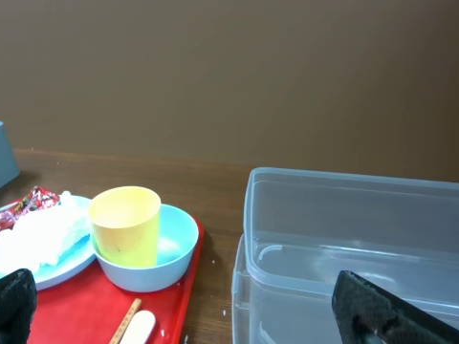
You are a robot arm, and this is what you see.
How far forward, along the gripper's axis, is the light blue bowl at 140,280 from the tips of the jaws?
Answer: approximately 6.5 inches
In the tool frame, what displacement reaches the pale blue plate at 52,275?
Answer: left 5.9 inches; down 7.1 inches; forward 7.7 inches
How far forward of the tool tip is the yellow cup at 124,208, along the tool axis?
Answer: approximately 8.9 inches
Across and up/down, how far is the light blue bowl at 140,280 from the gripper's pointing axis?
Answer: left 1.8 inches; down 6.2 inches
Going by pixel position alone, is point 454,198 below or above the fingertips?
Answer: above
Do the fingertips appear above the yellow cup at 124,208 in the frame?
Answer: no
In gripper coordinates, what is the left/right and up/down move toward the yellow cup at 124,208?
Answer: left 2.7 inches; down 4.4 inches
